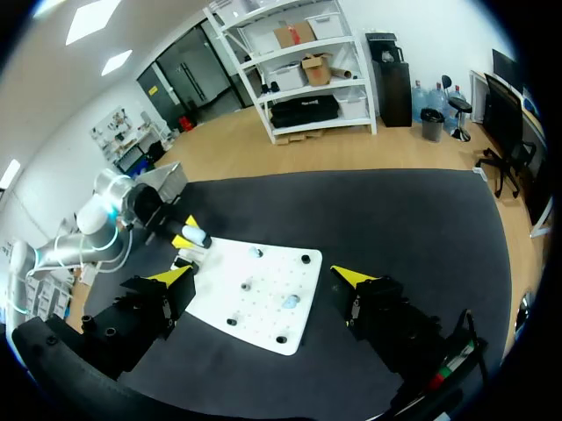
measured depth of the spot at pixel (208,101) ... 385 cm
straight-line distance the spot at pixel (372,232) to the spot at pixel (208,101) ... 470 cm
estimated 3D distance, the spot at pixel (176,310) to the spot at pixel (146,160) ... 481 cm
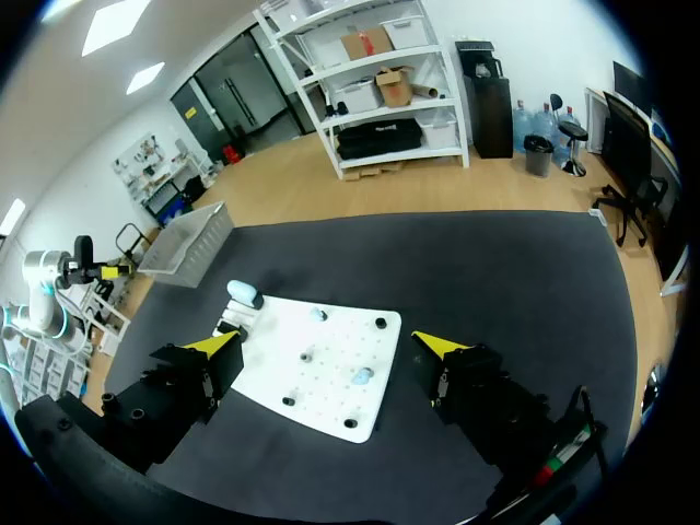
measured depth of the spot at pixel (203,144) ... 447 cm
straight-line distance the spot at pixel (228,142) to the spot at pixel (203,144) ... 84 cm
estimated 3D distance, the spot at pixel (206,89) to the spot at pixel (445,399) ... 540 cm
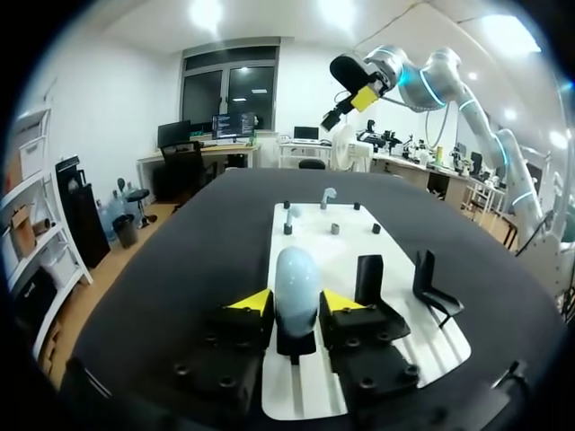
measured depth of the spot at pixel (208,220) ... 27 cm
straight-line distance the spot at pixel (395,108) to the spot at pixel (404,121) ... 26 cm
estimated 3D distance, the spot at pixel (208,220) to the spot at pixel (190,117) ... 317 cm
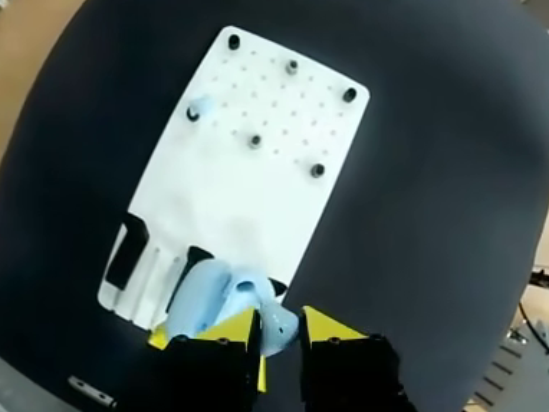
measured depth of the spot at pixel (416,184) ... 29 cm
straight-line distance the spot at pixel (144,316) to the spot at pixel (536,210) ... 50 cm
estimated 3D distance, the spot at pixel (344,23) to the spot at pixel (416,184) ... 19 cm
